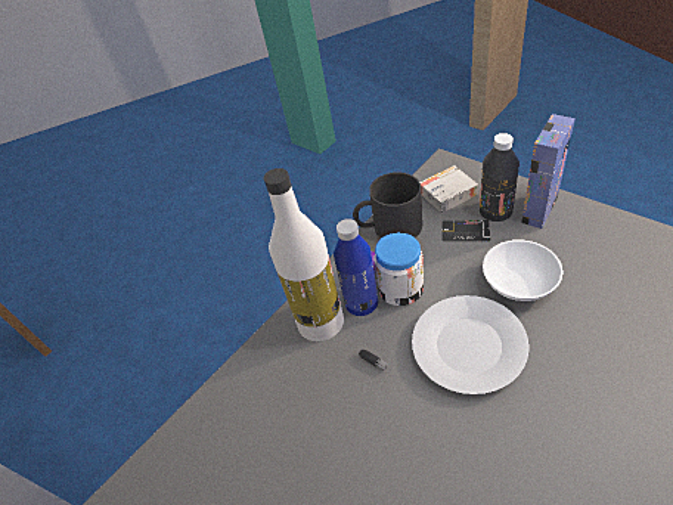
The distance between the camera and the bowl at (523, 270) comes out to 0.82m.
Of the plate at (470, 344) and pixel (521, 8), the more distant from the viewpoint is pixel (521, 8).
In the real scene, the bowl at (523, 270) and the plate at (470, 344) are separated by 0.17m, point to point.
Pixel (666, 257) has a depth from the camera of 0.80m.
